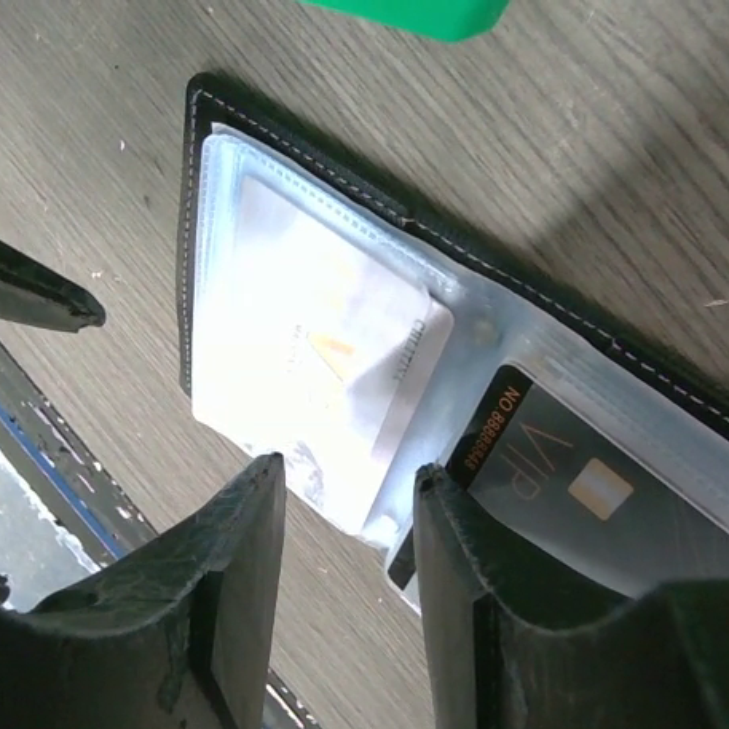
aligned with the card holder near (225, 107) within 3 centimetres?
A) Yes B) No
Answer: B)
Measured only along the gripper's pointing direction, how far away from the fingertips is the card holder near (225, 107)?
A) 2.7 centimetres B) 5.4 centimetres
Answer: B)
